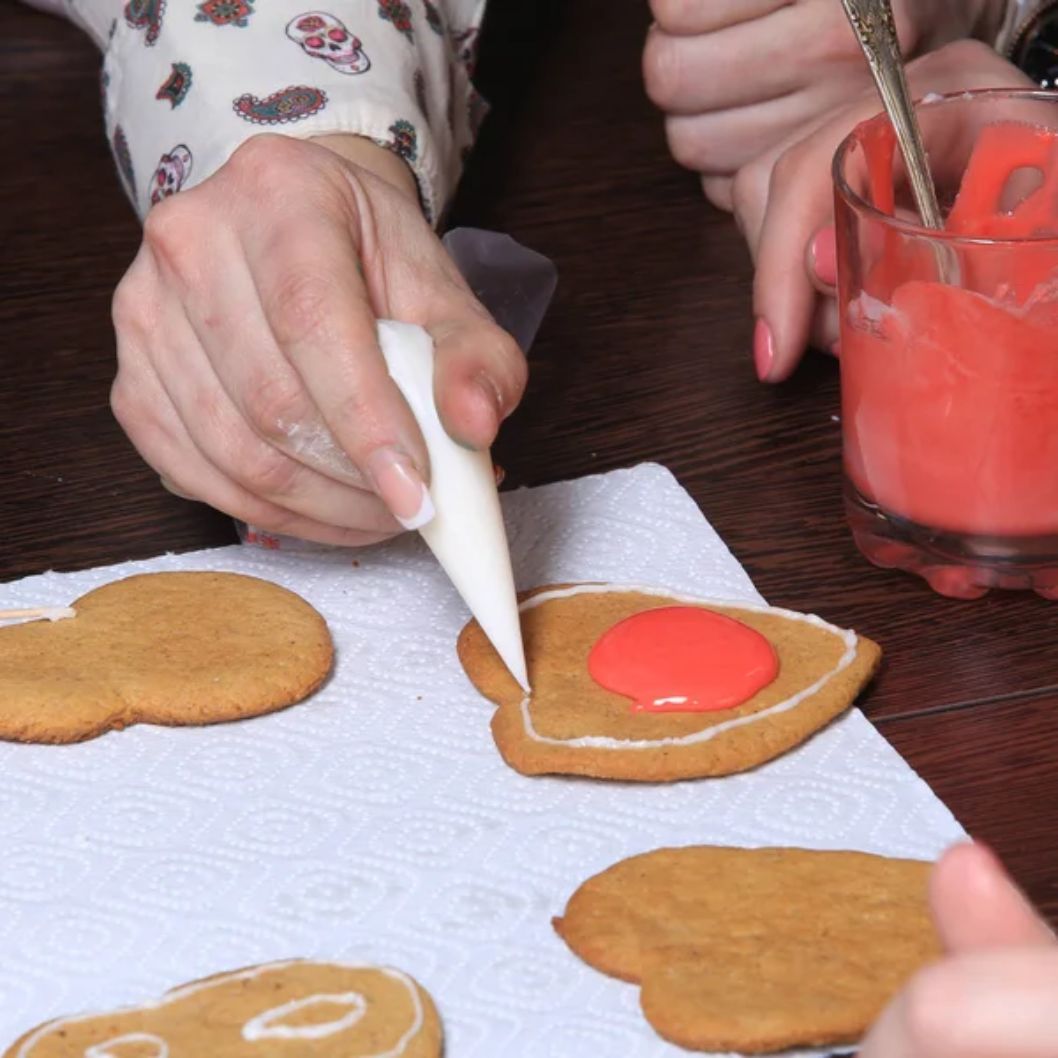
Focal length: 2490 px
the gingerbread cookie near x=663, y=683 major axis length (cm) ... 9.3
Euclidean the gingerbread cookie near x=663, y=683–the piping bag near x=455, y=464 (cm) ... 7.1
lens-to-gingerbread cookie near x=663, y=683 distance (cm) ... 58.6
